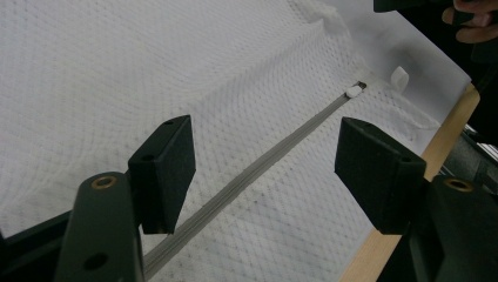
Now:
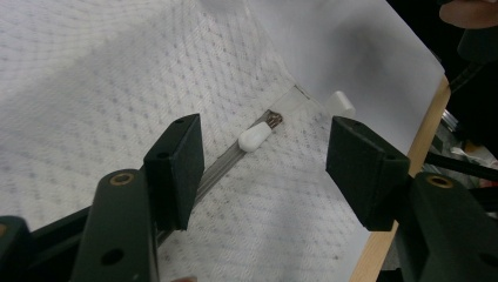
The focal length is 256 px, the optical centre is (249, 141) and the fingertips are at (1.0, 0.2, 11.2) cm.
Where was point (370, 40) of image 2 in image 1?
[413, 57]
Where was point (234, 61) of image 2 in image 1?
[340, 57]
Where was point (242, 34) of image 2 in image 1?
[345, 44]
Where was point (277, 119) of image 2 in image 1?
[364, 86]
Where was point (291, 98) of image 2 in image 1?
[370, 77]
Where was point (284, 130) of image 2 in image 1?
[368, 91]
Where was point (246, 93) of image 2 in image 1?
[346, 72]
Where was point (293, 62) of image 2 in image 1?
[369, 61]
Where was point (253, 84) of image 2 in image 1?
[349, 69]
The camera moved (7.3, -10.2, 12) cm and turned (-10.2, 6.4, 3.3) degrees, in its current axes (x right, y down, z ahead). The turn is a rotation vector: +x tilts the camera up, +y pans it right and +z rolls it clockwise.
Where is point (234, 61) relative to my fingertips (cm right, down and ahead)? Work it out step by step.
Match in image 1: (340, 57)
Lens distortion: small
With the camera's turn undone = (340, 57) rotated by (10.2, -6.4, -3.3) degrees = (308, 2)
Shift in x = 308 − 234 = 74 px
Pixels from centre = 308 − 249 = 59 px
Depth = (focal length × move right − pixels from centre × move ahead) / shift = (256 × 7.3 − 59 × 12) / 74 = (1868.8 − 708) / 74 = 1160.8 / 74 = 15.7 cm
Right of the camera = (x − centre x) × depth / focal length = (234 − 249) × 15.7 / 256 = -0.9 cm
Down from the camera = (y − centre y) × depth / focal length = (61 − 141) × 15.7 / 256 = -4.9 cm
Offset = (right, down, depth) − fingertips = (-0.9, -4.9, 15.7) − (1.0, 0.2, 11.2) = (-1.9, -5.1, 4.5) cm
Between the fingers? no
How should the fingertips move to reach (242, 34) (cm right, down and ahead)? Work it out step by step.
Match in image 1: (345, 44)
Lens distortion: small
With the camera's turn undone = (345, 44) rotated by (10.2, -6.4, -3.3) degrees = (313, -13)
Shift in x = 313 − 242 = 71 px
Pixels from centre = 313 − 249 = 64 px
Depth = (focal length × move right − pixels from centre × move ahead) / shift = (256 × 7.3 − 64 × 12) / 71 = (1868.8 − 768) / 71 = 1100.8 / 71 = 15.5 cm
Right of the camera = (x − centre x) × depth / focal length = (242 − 249) × 15.5 / 256 = -0.4 cm
Down from the camera = (y − centre y) × depth / focal length = (34 − 141) × 15.5 / 256 = -6.5 cm
Offset = (right, down, depth) − fingertips = (-0.4, -6.5, 15.5) − (1.0, 0.2, 11.2) = (-1.4, -6.7, 4.3) cm
Between the fingers? no
